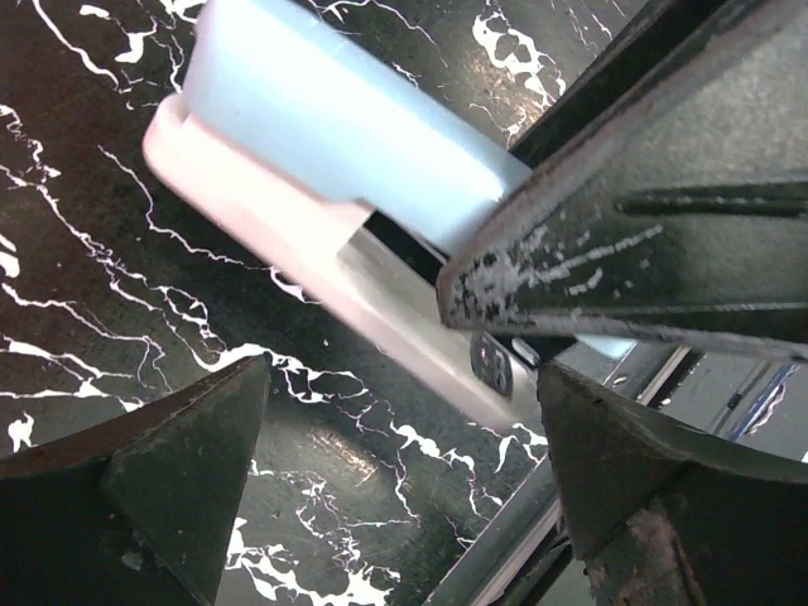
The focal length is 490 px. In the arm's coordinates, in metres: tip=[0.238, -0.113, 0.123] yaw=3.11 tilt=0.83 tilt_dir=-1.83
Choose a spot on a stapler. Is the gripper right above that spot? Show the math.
Stapler: at (341, 173)
Spot straight below the gripper: (350, 330)
Offset right in the picture ≈ -0.023 m
Offset up in the picture ≈ 0.046 m
Picture right, in the arm's axes = (cos(yaw), sin(yaw)) = (cos(3.11), sin(3.11)) = (-1.000, 0.032)
Picture up, in the arm's axes = (-sin(yaw), cos(yaw)) = (-0.032, -1.000)
Move = offset right × picture right + offset up × picture up = -0.023 × (-1.000, 0.032) + 0.046 × (-0.032, -1.000) = (0.022, -0.047) m
Goal = tip + move = (0.238, -0.113) + (0.022, -0.047) = (0.260, -0.160) m
Length of the move = √(0.022² + (-0.047)²) = 0.052 m
Lined up (within 0.02 m)? 0.052 ≥ 0.02, so no
